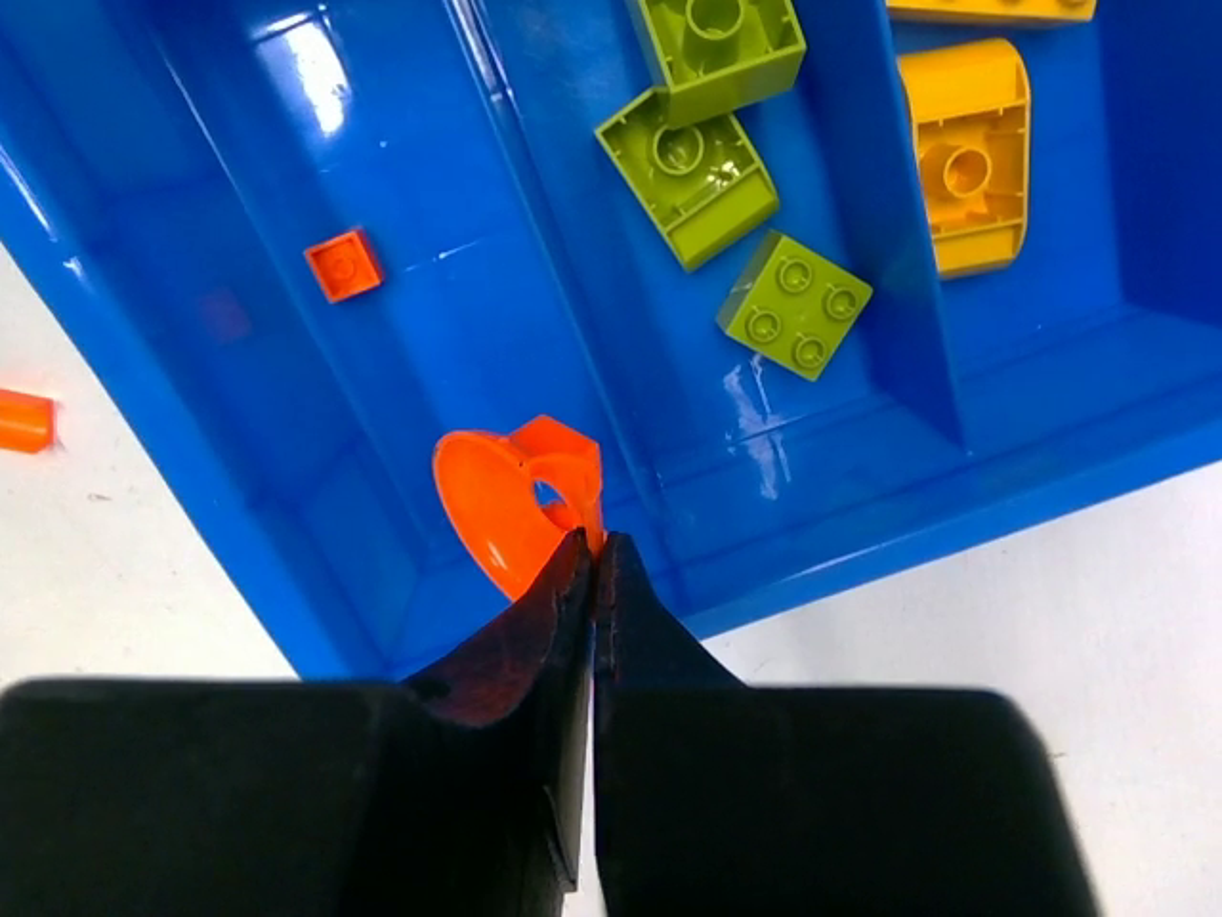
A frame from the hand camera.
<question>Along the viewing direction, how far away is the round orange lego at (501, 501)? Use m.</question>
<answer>0.157</answer>
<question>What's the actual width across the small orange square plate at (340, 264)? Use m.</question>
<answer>0.019</answer>
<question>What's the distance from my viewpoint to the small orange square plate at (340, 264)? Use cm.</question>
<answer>21.4</answer>
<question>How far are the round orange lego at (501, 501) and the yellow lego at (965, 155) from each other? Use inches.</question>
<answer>6.1</answer>
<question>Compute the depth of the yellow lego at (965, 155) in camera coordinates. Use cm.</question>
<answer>20.1</answer>
